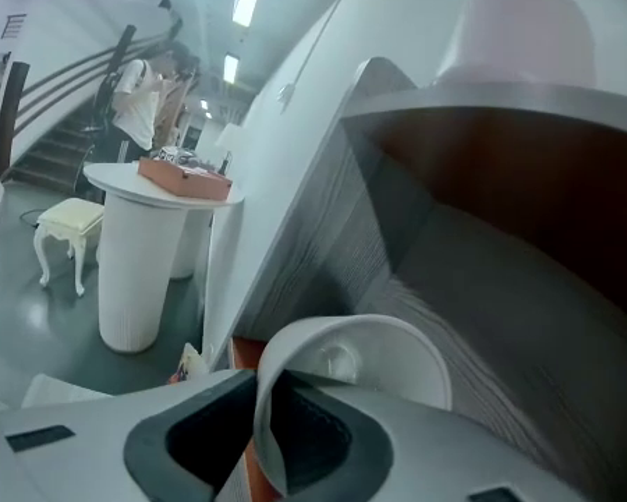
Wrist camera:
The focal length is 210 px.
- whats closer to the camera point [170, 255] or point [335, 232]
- point [335, 232]
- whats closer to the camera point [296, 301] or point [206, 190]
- point [296, 301]
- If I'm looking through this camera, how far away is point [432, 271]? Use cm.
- ~18.8 centimetres
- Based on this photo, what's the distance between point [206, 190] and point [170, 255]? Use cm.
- ~29.0 centimetres
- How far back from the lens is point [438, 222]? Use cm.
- ~19.7 centimetres
